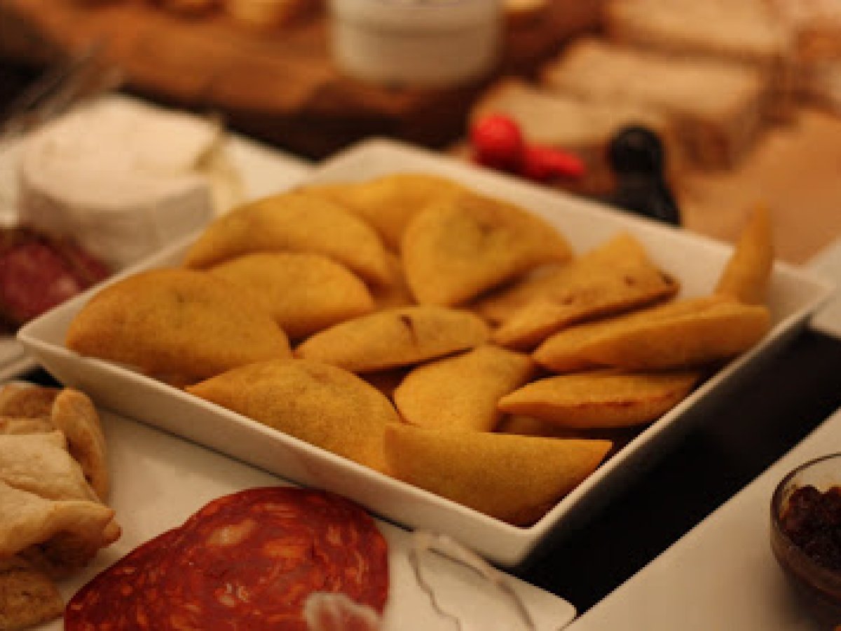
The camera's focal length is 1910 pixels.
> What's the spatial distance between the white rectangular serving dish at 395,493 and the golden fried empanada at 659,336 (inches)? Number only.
4.5
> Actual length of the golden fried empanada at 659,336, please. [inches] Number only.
3.5
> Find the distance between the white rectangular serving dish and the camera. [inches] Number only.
25.8
